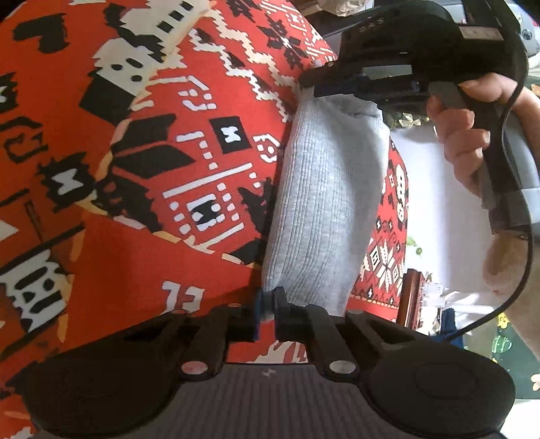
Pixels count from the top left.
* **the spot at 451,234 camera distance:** 93.2 cm
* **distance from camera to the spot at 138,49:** 10.3 cm
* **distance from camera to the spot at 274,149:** 19.2 cm
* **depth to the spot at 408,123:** 115.2 cm
